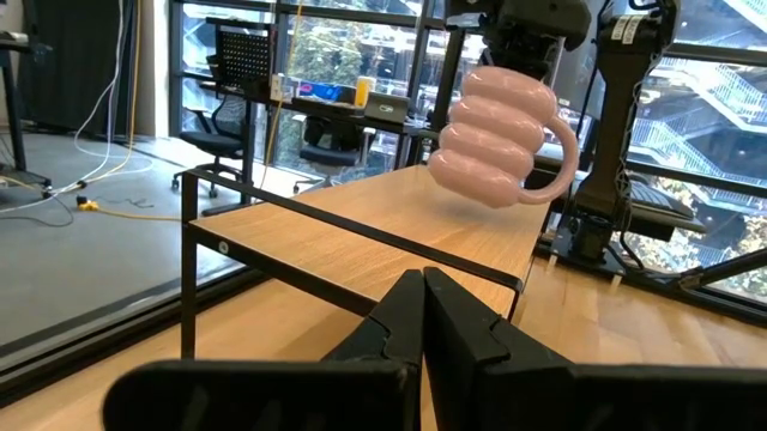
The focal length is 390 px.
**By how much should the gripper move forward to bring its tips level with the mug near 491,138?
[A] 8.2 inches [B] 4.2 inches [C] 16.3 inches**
[A]

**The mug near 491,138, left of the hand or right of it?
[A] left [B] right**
[B]

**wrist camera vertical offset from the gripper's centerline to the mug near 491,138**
up by 0.5 inches

